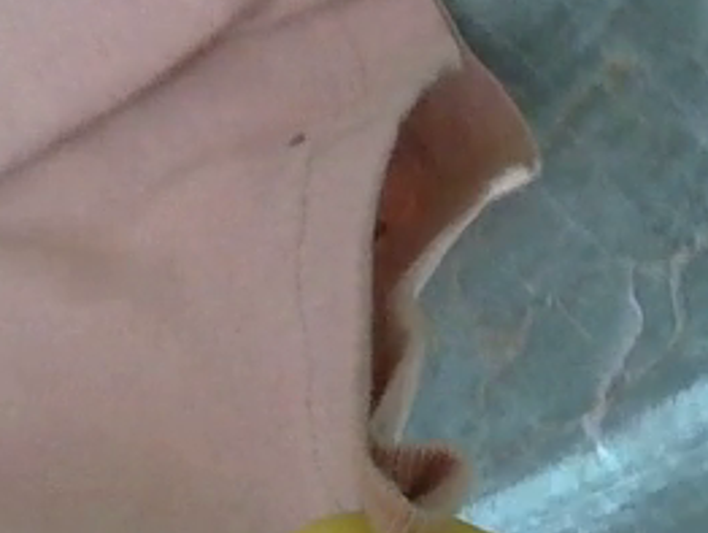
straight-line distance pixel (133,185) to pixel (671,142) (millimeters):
118
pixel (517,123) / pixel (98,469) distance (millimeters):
126
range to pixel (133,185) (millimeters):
240
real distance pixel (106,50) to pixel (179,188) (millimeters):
34
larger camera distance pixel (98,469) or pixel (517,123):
pixel (98,469)
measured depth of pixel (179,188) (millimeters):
237
